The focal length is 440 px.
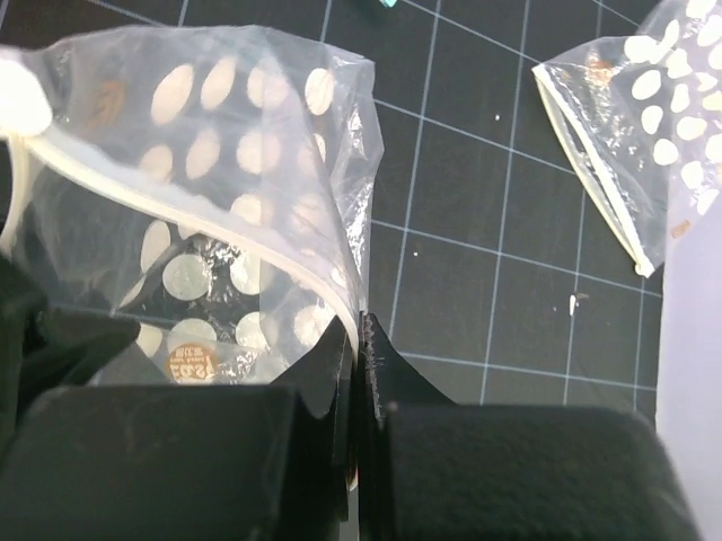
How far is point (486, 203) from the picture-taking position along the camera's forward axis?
430mm

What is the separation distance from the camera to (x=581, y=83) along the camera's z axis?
0.441 meters

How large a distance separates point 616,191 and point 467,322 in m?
0.220

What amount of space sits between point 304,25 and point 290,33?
15mm

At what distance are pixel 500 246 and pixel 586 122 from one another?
159 millimetres

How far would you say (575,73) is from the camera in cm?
44.0

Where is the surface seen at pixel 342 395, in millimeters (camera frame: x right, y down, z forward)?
(-4, 23, 80)

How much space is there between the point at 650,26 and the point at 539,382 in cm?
38.0

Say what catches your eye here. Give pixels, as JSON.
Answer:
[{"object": "dotted bag", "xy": [226, 169]}]

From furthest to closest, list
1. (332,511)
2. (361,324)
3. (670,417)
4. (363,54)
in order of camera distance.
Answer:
(670,417) > (363,54) > (361,324) > (332,511)

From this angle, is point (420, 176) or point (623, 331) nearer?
point (420, 176)

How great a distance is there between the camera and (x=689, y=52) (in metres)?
0.460

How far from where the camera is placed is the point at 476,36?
0.440 m

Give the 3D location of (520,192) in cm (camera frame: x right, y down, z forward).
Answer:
(16.0, -7.9, 44.7)

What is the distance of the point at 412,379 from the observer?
0.296ft

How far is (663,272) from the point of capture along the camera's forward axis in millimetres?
521

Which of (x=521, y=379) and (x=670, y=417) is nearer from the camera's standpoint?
(x=521, y=379)

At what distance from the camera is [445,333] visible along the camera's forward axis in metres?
0.403
